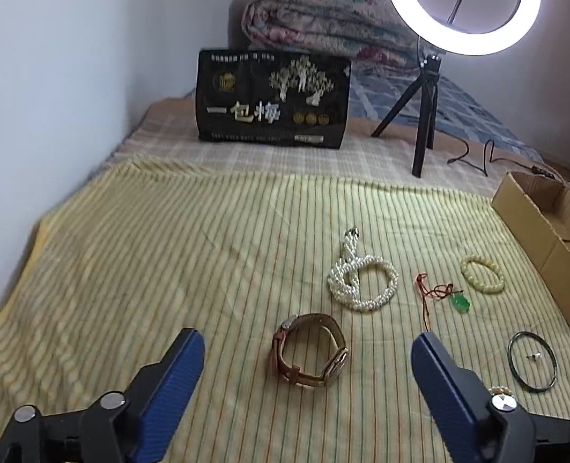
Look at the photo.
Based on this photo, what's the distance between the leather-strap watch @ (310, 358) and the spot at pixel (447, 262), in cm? 19.7 centimeters
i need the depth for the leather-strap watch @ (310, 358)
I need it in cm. 24.4 centimeters
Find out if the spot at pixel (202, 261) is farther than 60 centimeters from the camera no
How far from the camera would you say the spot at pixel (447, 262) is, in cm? 33.6 centimeters
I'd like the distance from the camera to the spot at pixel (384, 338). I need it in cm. 26.1 centimeters
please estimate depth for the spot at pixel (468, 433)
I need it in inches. 2.3 inches
